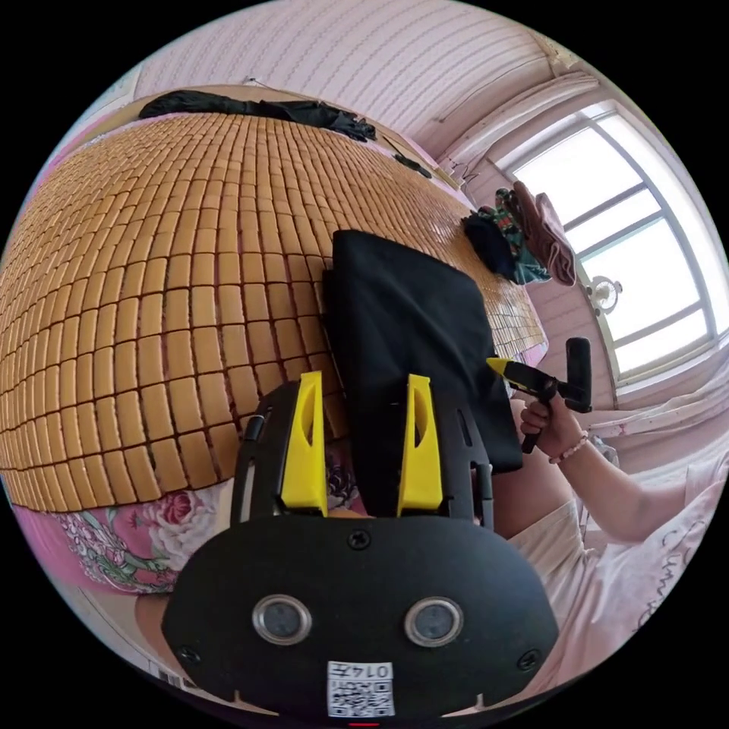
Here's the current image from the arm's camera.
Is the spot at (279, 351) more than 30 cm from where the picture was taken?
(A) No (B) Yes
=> A
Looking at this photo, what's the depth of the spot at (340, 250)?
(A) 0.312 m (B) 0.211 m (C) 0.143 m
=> B
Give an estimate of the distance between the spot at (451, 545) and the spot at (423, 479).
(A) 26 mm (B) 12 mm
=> A
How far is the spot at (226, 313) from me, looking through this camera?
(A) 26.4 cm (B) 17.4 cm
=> B
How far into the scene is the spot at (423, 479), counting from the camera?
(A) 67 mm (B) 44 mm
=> A
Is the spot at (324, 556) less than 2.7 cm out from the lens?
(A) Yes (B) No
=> B
